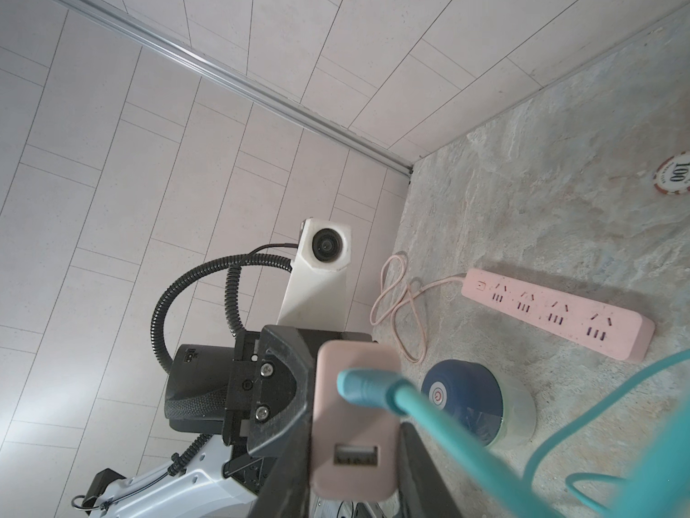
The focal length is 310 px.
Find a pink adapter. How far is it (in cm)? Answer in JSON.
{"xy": [349, 422], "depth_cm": 8.5}
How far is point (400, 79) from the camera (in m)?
0.576
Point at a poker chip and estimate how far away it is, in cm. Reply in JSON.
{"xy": [682, 171], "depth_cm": 29.5}
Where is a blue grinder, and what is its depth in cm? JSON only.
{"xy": [448, 397], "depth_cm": 33.7}
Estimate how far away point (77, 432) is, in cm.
63.2
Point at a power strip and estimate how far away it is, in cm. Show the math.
Pixel: (558, 311)
Endpoints: (462, 281), (649, 343)
Apparent size = √((649 − 462)² + (343 − 281)²) = 197 px
Physical size ≈ 23.7 cm
Distance from the camera = focal length × physical size / apparent size = 310 × 23.7 / 197 = 37.3 cm
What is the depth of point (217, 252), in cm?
72.1
